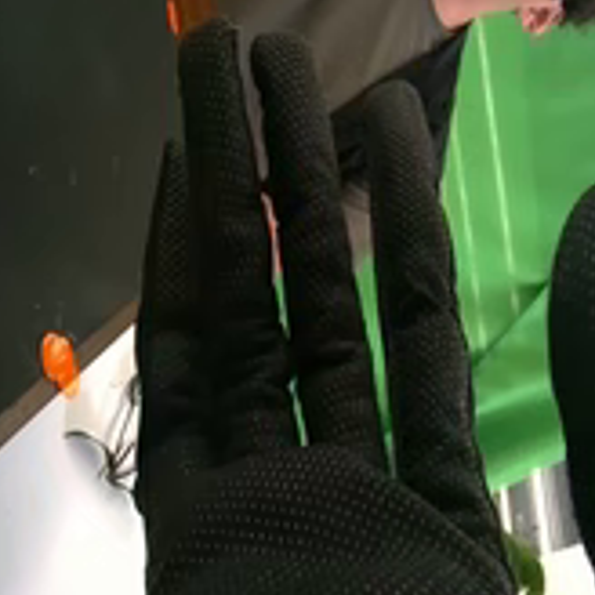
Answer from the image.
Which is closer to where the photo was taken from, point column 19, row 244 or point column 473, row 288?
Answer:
point column 19, row 244
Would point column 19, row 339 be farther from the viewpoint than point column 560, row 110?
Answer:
no
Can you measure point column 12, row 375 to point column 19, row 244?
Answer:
3.5 centimetres
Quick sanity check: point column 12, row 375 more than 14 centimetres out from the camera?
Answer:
yes
